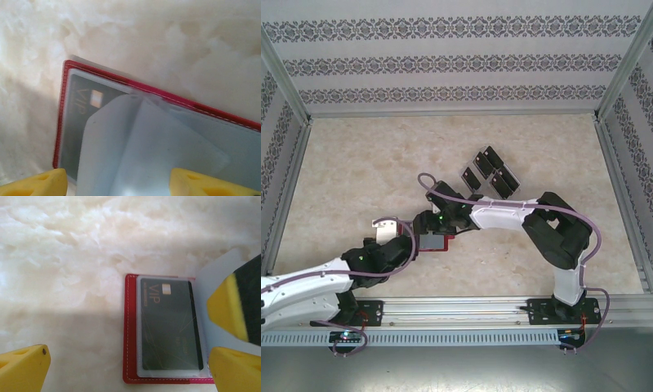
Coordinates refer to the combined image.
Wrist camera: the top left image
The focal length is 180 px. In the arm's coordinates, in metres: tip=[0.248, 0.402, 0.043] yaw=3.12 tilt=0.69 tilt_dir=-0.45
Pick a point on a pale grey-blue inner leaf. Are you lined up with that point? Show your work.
Pale grey-blue inner leaf: at (144, 148)
Where the gripper would land if lowered straight down: (138, 161)
Gap right in the image ~ 0.004 m
Gap up in the image ~ 0.009 m
Image right, in the arm's axes = (cos(yaw), sin(yaw)) = (cos(3.12), sin(3.12)) = (-1.000, 0.022)
Image up, in the arm's axes = (-sin(yaw), cos(yaw)) = (-0.022, -1.000)
Move = gap right * image right + gap up * image up = 0.004 * (-1.000, 0.022) + 0.009 * (-0.022, -1.000) = (-0.004, -0.009) m
Target = tip + move = (0.248, 0.402) + (-0.004, -0.009) = (0.244, 0.393) m
Length of the move = sqrt((-0.004)**2 + (-0.009)**2) = 0.010 m
Lined up (within 0.02 m)? 0.010 < 0.02, so yes
